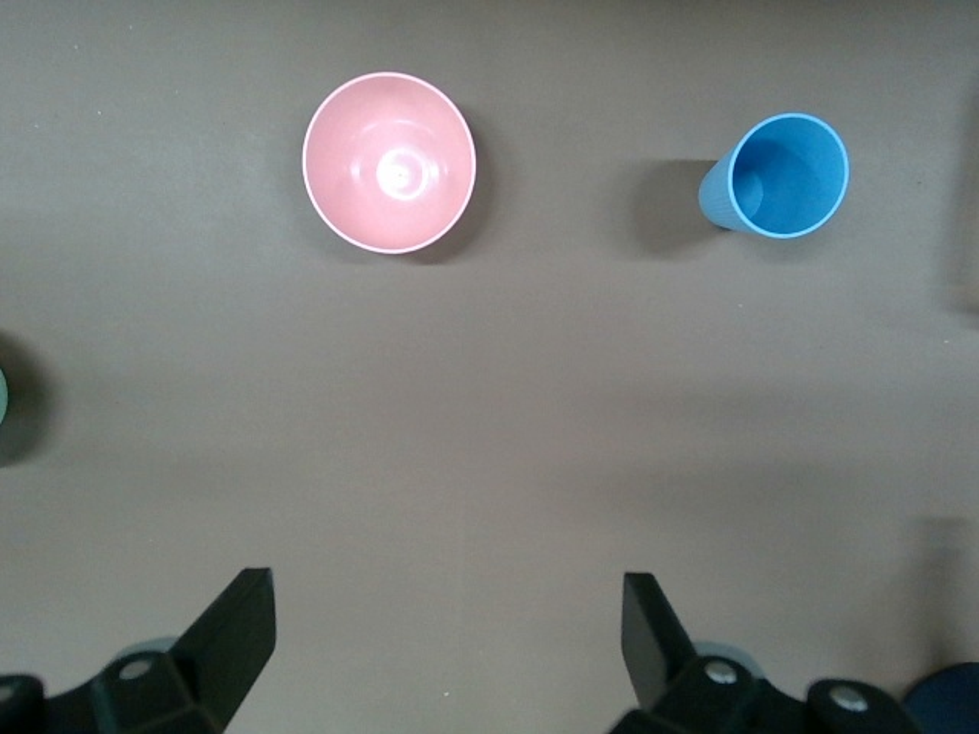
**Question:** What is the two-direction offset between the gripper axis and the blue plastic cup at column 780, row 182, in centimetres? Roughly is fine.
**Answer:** Go 25 centimetres to the right and 17 centimetres up.

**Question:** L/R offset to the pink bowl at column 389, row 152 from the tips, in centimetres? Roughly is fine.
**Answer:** About 7 centimetres to the left.

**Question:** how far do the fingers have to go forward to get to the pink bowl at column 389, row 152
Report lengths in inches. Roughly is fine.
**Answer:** 14 inches in the pointing direction.

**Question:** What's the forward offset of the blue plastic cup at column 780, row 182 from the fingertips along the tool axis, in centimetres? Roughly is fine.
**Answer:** 33 centimetres or so.

